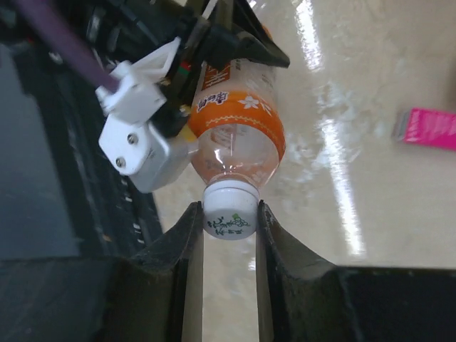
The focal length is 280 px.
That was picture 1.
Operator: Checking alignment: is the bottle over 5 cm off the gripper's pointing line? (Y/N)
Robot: N
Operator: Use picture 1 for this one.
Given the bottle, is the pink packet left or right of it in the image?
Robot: right
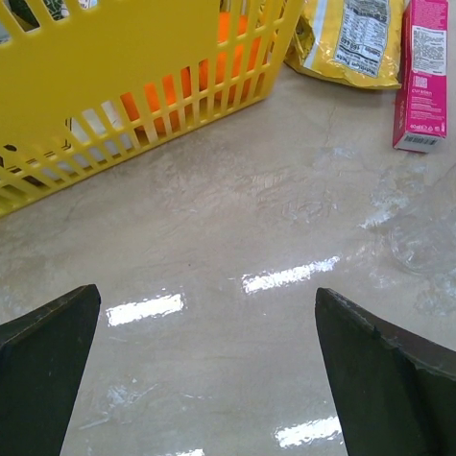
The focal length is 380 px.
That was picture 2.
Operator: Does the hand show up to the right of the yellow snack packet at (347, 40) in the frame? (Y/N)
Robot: N
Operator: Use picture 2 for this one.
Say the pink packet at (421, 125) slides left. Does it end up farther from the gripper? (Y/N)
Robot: N
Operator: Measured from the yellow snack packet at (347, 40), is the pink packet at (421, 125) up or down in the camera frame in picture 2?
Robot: down
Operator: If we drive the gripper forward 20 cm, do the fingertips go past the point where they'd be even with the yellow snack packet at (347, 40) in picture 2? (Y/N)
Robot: N
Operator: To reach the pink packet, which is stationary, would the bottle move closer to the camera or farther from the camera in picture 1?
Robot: farther
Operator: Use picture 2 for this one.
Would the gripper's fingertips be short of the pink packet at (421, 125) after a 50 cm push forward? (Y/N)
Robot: N
